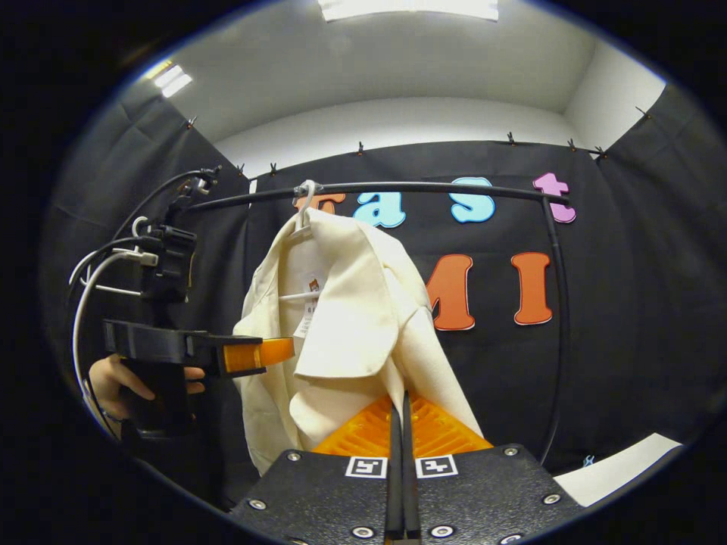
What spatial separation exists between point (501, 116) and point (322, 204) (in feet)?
5.67

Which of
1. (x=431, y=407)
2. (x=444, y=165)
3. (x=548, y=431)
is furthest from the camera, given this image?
(x=444, y=165)

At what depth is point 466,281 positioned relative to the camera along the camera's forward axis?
0.85 m

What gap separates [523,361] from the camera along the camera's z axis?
0.70m

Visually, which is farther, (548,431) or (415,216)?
(415,216)

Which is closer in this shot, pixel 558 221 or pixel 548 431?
pixel 548 431

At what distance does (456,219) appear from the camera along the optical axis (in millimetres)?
922

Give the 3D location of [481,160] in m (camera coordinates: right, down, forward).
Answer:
(0.558, -0.634, 0.963)

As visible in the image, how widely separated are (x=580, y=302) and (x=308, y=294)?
0.99 meters

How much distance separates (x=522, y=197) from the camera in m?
0.33

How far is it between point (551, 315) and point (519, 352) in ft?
0.68

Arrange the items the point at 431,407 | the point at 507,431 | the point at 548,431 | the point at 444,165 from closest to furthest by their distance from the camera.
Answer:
the point at 431,407 < the point at 548,431 < the point at 507,431 < the point at 444,165

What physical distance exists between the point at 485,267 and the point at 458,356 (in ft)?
1.33

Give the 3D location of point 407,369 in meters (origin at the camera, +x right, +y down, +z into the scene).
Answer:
(0.026, 0.069, 0.137)

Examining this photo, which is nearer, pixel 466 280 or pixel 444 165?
pixel 466 280

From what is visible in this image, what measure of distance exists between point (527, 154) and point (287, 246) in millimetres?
1264

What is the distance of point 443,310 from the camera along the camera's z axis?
86.2 centimetres

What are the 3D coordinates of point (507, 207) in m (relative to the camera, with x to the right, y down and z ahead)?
(0.597, -0.318, 0.848)

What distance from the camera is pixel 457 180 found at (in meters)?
0.97

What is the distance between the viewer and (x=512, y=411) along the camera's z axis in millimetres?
666

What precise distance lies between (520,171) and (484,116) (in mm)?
1005

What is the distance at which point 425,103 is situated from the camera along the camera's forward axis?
154.0 cm

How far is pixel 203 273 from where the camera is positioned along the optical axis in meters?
0.93
